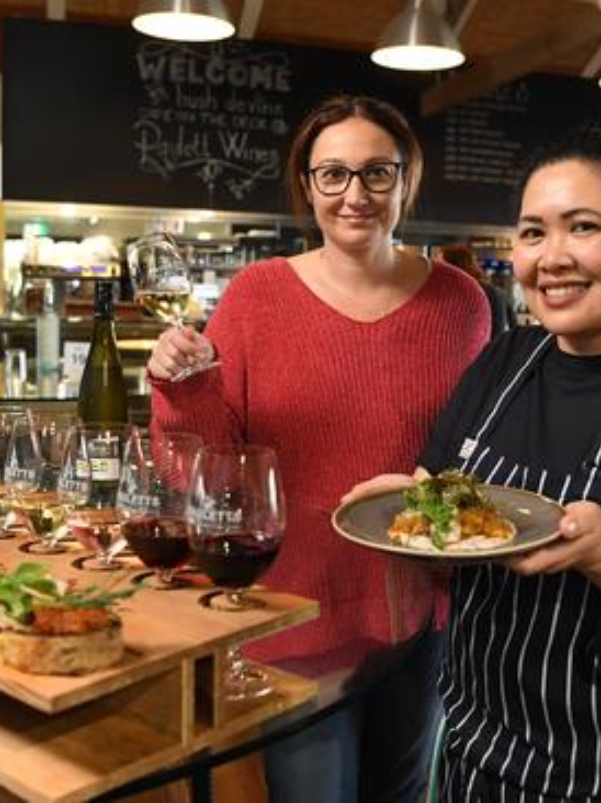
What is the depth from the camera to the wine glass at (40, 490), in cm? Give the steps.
Opposite edges: (42, 418), (30, 551)
True span across the line of sight ~ 17.7 cm
Span in the image = sqrt((42 - 30)**2 + (551 - 418)**2) = 134 px
Focal length ~ 1030 px
Depth = focal length * true span / span in the image = 1030 * 17.7 / 134 = 136.1 cm
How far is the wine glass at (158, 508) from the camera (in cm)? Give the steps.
Opposite edges: (173, 433), (159, 583)
True span across the line of sight ~ 17.4 cm
Span in the image = sqrt((173 - 159)**2 + (583 - 433)**2) = 151 px
Depth = focal length * true span / span in the image = 1030 * 17.4 / 151 = 118.7 cm
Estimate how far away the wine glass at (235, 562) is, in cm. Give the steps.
Opposite edges: (235, 444), (235, 699)
True span across the line of sight ~ 28.1 cm
Span in the image = 699 - 444 = 255 px
Depth = focal length * true span / span in the image = 1030 * 28.1 / 255 = 113.5 cm
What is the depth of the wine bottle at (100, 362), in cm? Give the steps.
Opposite edges: (104, 279), (103, 424)
True span across the line of sight ~ 31.8 cm
Span in the image = sqrt((104 - 103)**2 + (424 - 279)**2) = 145 px
Depth = focal length * true span / span in the image = 1030 * 31.8 / 145 = 225.9 cm
